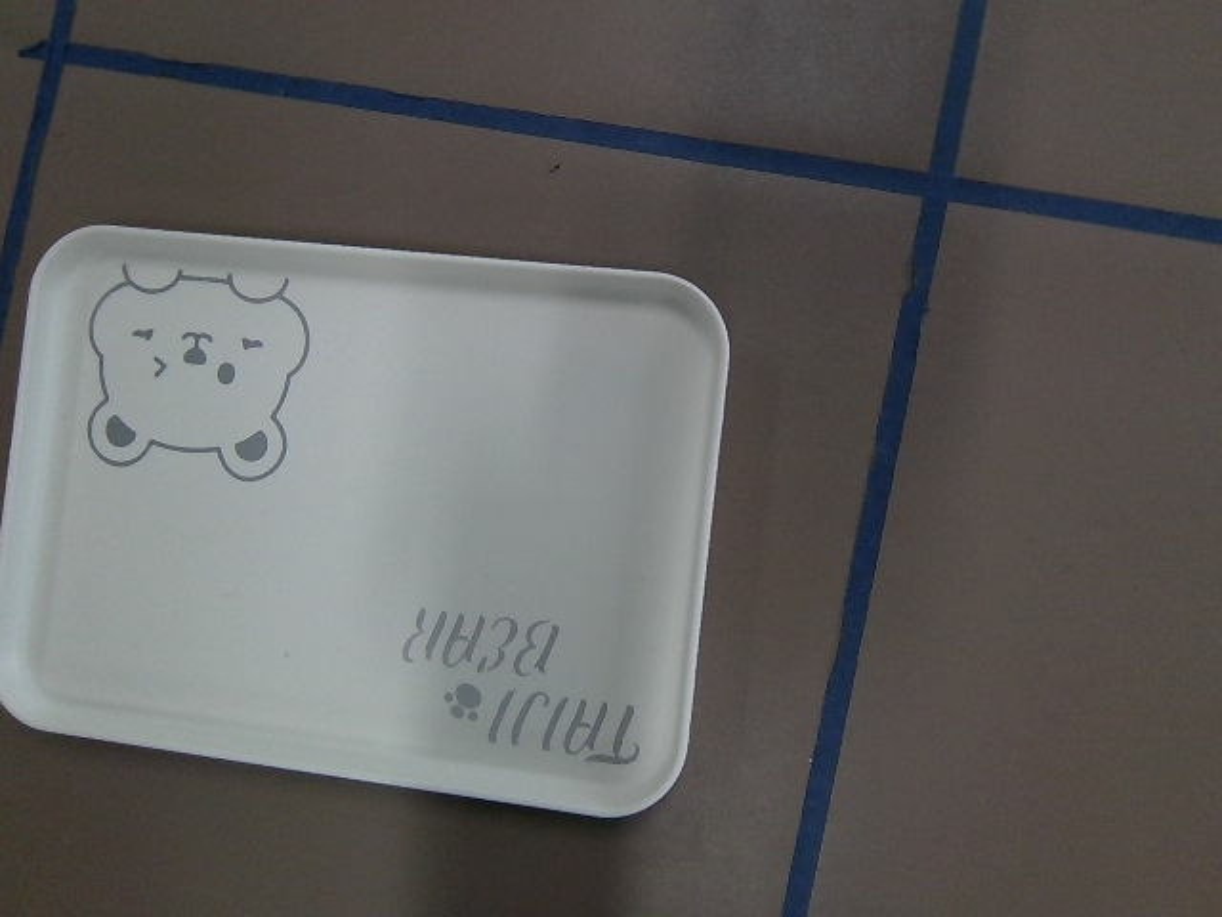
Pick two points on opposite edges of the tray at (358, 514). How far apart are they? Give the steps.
Physical span ≈ 22.5 cm
Edge pixels: (330, 773), (385, 251)
Span in the image = √((385 - 330)² + (773 - 251)²) = 525 px
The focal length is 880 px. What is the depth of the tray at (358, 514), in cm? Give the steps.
Distance from the camera = focal length · physical span / span in the image = 880 · 22.5 / 525 = 37.7 cm
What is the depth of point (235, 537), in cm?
38.7
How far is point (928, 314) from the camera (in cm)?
36.3
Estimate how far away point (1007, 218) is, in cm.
36.1
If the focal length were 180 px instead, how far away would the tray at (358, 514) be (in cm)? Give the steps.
Distance from the camera = focal length · physical span / span in the image = 180 · 22.5 / 525 = 7.7 cm
